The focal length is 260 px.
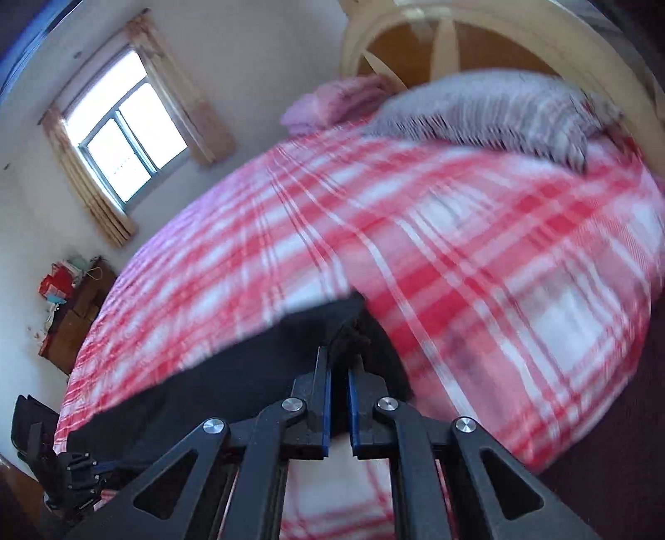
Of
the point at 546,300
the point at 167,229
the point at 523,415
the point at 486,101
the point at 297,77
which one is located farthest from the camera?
the point at 297,77

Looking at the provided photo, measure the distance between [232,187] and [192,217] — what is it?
0.788 ft

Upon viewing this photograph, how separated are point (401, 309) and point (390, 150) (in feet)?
1.491

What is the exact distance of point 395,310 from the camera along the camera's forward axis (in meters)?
0.176

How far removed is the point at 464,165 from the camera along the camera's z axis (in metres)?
0.297

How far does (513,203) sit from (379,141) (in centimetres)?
49.5

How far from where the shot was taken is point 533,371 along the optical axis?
9.6 cm

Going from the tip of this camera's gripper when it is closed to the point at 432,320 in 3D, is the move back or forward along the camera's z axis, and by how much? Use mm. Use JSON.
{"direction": "forward", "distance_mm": 21}

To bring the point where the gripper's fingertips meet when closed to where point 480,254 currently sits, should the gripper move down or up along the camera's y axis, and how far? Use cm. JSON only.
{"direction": "up", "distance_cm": 6.0}

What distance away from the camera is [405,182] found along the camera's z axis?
1.151 ft

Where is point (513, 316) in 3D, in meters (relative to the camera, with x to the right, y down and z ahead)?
(0.101, 0.017, 0.118)

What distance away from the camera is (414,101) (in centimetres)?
46.9

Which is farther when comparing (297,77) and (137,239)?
(137,239)

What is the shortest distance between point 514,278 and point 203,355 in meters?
0.314

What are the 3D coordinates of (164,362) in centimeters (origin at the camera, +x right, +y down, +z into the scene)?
(-27.5, 12.3, 33.3)

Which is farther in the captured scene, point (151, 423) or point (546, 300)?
point (151, 423)

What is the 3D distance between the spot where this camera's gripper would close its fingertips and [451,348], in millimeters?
64

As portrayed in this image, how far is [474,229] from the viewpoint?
0.618ft

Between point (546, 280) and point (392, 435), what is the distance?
13.2 cm

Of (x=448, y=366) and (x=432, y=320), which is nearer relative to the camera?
(x=448, y=366)

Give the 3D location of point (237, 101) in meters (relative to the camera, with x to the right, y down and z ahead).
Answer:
(-0.839, -1.595, 1.668)

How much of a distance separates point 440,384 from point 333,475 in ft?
0.251

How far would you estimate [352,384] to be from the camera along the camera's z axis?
0.300 feet

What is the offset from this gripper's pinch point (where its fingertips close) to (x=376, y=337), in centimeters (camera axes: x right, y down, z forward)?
(2.5, -0.4, 2.7)

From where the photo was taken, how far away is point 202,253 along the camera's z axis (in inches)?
22.81

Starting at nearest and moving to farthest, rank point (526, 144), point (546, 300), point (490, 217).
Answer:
point (546, 300) → point (490, 217) → point (526, 144)

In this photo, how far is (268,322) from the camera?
0.253 meters
